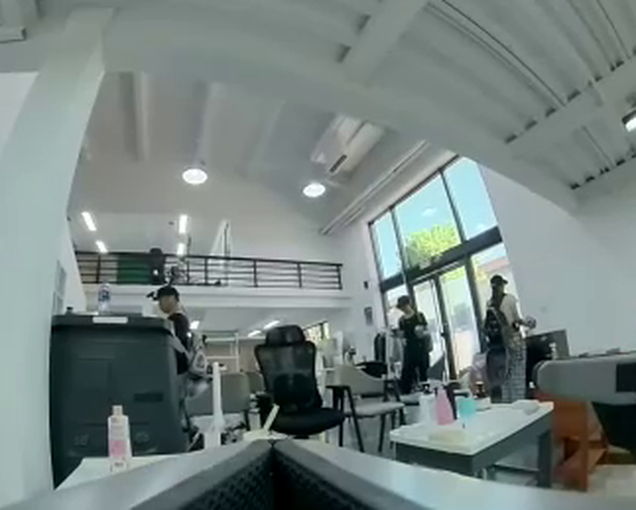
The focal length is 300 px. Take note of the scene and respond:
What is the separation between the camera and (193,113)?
539.4 centimetres

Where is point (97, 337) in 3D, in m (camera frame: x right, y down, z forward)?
(-0.822, 0.294, 0.898)

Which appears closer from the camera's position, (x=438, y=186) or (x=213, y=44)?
(x=213, y=44)

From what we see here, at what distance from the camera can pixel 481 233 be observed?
5123 mm

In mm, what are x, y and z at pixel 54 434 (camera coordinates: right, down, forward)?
(-918, 615, 678)

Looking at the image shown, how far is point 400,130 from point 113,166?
6.16 meters

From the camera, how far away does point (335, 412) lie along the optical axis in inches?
76.03

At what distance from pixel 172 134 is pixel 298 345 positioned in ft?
18.03

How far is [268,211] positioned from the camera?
715.1cm

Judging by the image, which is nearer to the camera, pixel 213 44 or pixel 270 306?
pixel 213 44

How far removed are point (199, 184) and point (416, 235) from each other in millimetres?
4915

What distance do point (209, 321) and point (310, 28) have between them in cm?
596.3

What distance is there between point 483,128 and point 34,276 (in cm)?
316.8

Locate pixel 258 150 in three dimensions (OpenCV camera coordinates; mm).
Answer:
(-1215, -2267, 6243)

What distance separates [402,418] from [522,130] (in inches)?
107.82

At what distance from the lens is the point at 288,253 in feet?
23.50

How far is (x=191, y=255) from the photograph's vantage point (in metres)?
6.07

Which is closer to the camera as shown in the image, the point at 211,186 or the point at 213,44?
the point at 213,44

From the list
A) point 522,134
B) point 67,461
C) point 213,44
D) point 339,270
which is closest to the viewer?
point 67,461

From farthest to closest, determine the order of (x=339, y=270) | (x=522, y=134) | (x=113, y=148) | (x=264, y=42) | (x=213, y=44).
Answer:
(x=339, y=270), (x=113, y=148), (x=522, y=134), (x=264, y=42), (x=213, y=44)

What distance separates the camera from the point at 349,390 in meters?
2.00

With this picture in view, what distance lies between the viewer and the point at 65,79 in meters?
0.91

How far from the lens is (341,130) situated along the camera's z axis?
18.133ft
